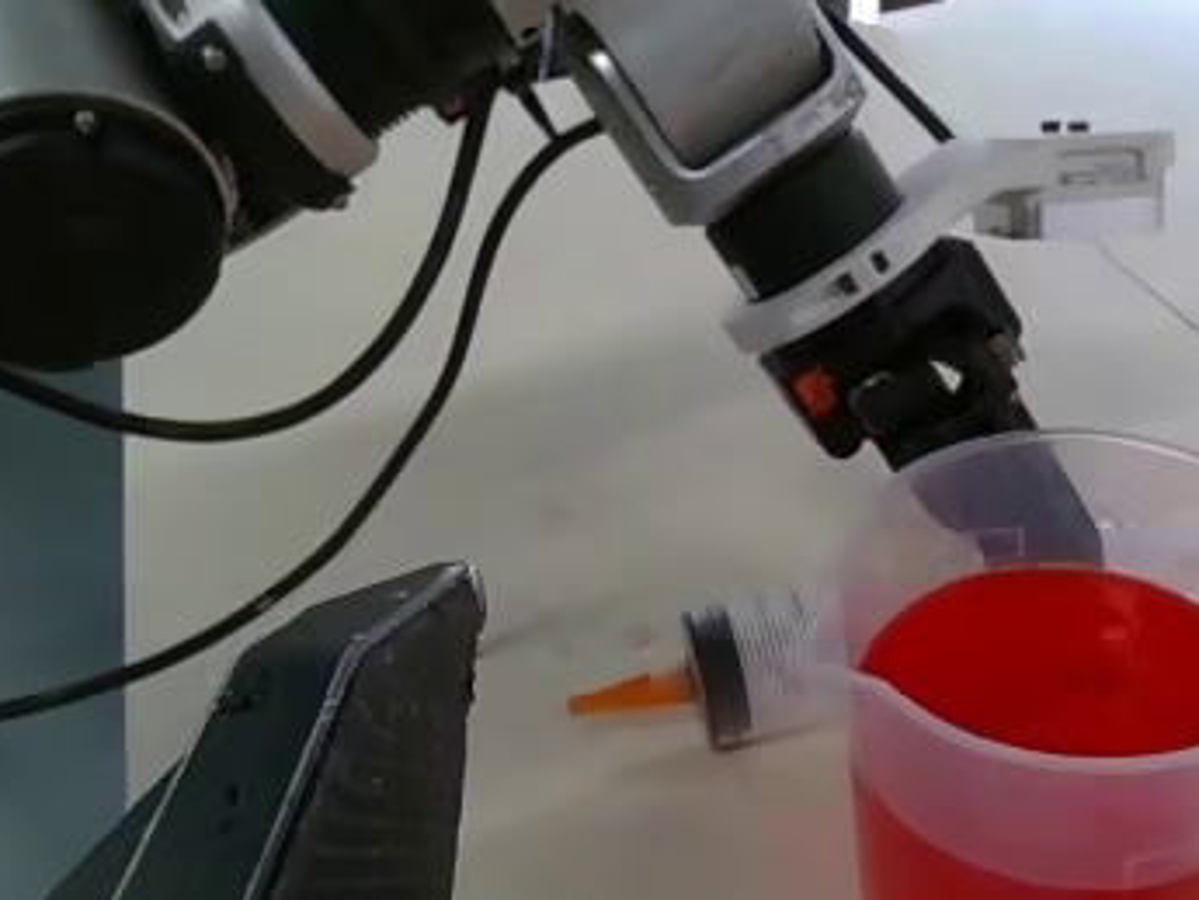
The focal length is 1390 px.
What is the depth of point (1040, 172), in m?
0.325
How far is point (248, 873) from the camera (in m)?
0.063
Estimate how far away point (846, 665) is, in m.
0.272
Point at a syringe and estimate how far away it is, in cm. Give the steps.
Position in the image: (748, 648)
Edge pixels: (681, 616), (713, 744)
Apparent size = √((713 − 681)² + (744 − 616)²) = 132 px
Real size ≈ 3.6 cm
Distance from the camera = focal length × real size / apparent size = 1390 × 3.6 / 132 = 37.9 cm
